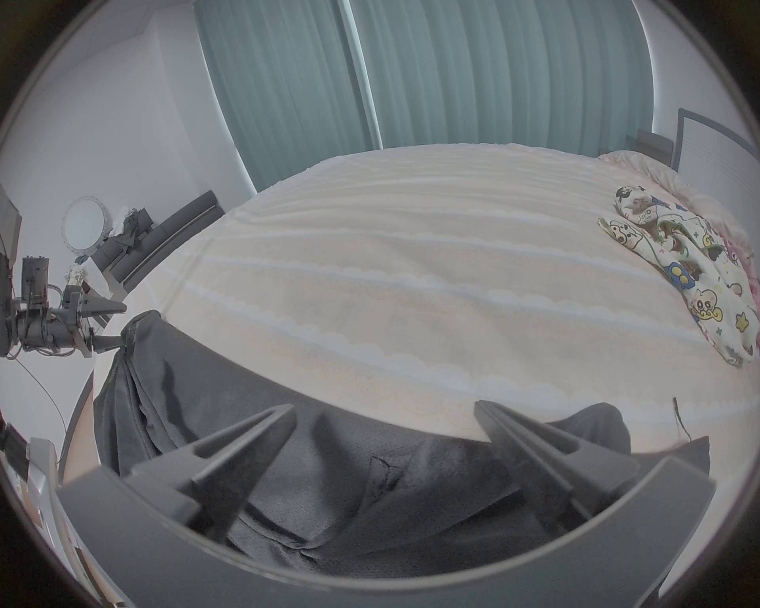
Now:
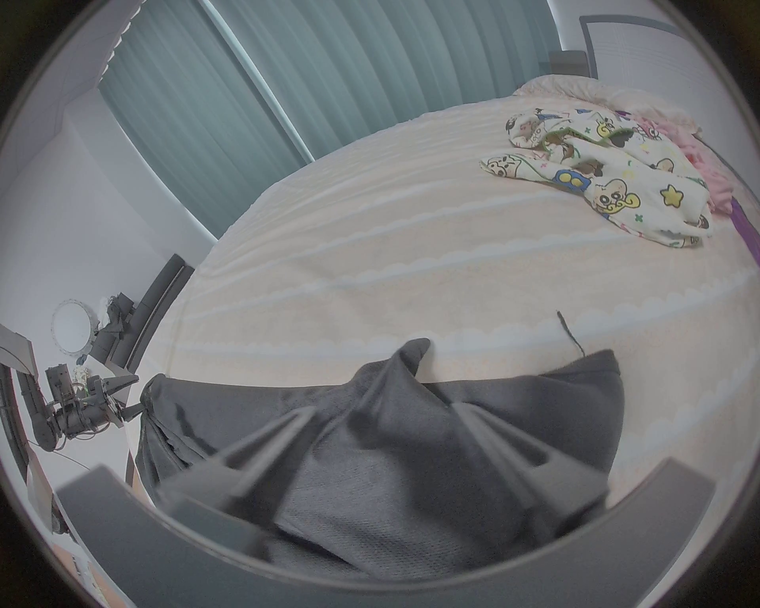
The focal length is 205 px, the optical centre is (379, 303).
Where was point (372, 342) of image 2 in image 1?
[529, 389]
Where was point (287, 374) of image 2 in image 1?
[382, 399]
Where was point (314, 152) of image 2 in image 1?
[385, 140]
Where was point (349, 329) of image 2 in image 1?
[493, 362]
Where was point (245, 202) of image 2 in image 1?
[298, 165]
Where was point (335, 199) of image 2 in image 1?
[430, 190]
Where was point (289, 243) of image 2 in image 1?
[372, 217]
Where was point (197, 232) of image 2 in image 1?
[240, 177]
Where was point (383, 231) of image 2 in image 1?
[513, 249]
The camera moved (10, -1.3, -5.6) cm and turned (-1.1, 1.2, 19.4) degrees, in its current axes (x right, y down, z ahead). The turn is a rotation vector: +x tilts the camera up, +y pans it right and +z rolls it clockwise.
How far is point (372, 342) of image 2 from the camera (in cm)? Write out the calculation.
Match in image 1: (529, 389)
Lens distortion: too large to triangulate
Depth: about 15.5 cm
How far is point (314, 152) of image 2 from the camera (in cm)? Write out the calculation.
Match in image 1: (385, 140)
Lens distortion: too large to triangulate
Depth: about 121.0 cm
